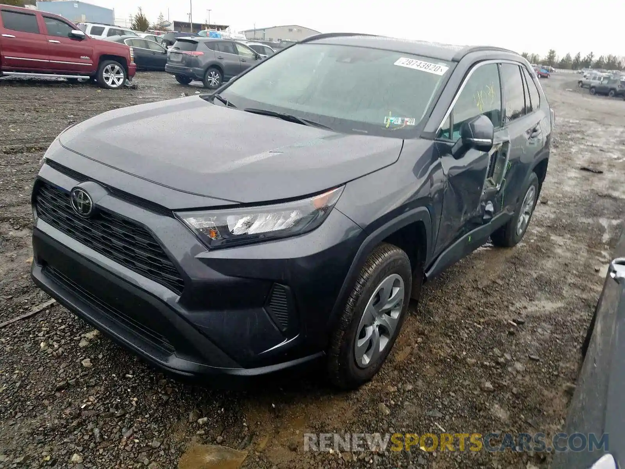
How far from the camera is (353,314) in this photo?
216 centimetres

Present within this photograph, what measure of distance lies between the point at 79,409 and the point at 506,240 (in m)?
3.78

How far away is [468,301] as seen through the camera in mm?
3666

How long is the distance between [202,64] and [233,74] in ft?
3.57

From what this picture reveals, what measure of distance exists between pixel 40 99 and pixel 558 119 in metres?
14.7

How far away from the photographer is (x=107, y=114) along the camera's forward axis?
9.01 ft

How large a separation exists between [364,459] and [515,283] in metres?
2.46

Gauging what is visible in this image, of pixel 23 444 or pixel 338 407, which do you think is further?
pixel 338 407

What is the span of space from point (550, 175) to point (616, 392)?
7.43 meters

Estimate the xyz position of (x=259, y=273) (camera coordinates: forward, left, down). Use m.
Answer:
(1.84, 0.20, 0.15)

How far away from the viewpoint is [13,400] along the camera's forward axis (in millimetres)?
2273

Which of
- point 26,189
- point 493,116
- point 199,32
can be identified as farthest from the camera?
point 199,32

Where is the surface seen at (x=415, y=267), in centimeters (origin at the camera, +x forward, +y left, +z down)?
(277, -59, 19)

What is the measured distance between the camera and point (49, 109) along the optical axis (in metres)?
8.84

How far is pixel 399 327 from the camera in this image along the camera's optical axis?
273 centimetres

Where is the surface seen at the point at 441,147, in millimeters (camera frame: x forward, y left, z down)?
(2672, -715, -481)

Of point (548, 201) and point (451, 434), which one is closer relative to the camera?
point (451, 434)

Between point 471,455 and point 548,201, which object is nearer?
point 471,455

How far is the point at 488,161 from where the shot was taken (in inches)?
126

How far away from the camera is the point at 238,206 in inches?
73.6

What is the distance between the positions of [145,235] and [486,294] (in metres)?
2.82

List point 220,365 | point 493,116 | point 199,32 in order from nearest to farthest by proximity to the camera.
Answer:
point 220,365
point 493,116
point 199,32

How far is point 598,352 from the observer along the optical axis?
5.12 ft
